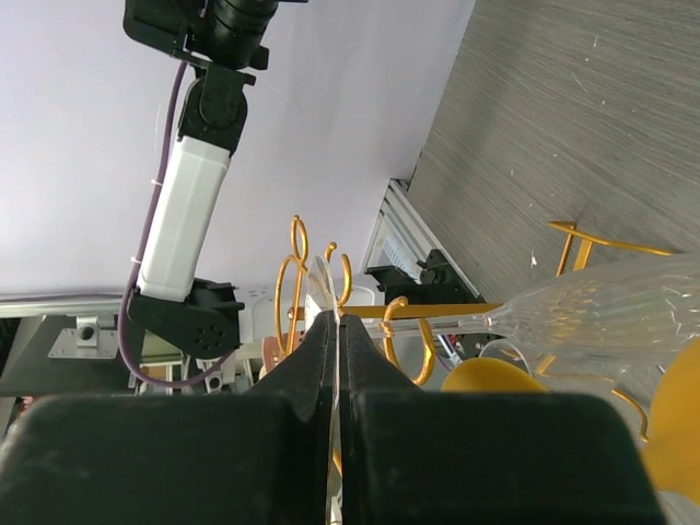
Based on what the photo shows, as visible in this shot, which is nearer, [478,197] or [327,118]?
[478,197]

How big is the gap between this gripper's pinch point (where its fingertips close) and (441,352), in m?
0.592

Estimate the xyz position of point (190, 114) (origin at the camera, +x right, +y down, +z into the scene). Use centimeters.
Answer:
(-14.6, -14.6, 40.7)

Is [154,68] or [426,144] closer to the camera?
[154,68]

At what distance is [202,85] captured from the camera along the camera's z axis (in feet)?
1.316

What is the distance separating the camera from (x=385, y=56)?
695 mm

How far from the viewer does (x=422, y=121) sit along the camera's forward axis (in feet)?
2.533

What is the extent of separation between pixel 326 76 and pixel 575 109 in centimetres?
38.4

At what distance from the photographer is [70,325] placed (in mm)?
864

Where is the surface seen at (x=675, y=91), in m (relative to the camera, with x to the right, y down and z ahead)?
(0.293, -0.156, 0.377)

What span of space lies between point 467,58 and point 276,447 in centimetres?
71.2

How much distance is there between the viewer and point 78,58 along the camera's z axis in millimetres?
573

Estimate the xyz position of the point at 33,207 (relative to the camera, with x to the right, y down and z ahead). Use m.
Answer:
(-0.498, -0.096, 0.681)

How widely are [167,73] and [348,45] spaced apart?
0.275 m

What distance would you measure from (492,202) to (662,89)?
0.237 meters

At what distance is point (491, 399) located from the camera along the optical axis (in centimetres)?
3.4

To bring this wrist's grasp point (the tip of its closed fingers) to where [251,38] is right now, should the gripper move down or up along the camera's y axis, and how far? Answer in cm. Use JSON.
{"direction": "up", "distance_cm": 23.4}

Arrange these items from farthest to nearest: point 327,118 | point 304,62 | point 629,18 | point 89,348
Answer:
point 89,348, point 327,118, point 304,62, point 629,18

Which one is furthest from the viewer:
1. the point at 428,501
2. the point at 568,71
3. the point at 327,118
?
the point at 327,118

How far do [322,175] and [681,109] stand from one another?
55.2 cm

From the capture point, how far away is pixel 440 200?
0.712m

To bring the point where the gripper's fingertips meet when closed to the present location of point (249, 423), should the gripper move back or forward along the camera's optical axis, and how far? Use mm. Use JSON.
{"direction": "back", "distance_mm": 117}

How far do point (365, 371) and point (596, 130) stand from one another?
0.472m

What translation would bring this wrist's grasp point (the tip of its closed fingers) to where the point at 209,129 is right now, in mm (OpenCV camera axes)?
(-130, -153, 269)

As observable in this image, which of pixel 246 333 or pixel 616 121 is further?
pixel 246 333

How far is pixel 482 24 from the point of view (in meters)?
0.606

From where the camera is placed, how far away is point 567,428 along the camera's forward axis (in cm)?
3.2
